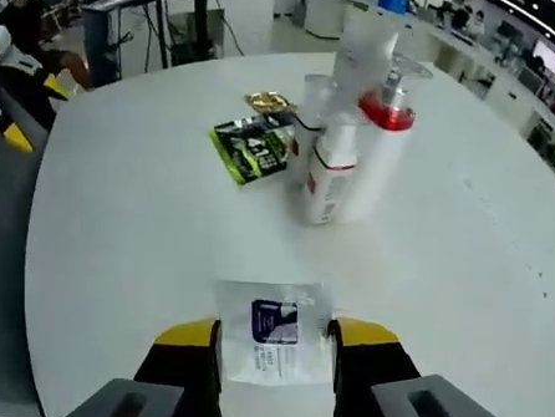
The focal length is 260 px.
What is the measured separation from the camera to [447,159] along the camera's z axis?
1.262 feet

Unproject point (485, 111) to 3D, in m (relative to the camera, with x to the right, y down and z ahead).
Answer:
(0.696, -0.323, 0.630)

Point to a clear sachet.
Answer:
(271, 321)

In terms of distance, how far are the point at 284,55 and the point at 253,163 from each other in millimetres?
400

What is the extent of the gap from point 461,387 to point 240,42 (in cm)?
215.5

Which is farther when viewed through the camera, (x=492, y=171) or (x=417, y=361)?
(x=492, y=171)

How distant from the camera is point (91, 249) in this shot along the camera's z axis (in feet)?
0.695

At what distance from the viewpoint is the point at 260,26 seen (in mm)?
1651

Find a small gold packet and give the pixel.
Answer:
(270,101)

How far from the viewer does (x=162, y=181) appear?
27.5 cm

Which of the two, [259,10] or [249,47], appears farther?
[249,47]

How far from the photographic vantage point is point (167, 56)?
1.382 m

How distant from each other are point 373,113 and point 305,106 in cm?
6.6

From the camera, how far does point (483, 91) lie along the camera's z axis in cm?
299.4

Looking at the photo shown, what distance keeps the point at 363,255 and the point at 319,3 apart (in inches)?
145.77

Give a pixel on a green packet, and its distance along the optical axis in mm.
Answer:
[249, 147], 315 mm

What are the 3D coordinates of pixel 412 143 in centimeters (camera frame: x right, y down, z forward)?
(22.6, -10.8, 39.1)

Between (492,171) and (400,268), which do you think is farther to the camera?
(492,171)

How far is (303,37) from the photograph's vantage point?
2949mm

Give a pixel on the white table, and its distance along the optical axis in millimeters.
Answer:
(125,274), 205 millimeters

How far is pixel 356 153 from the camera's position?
0.187 meters
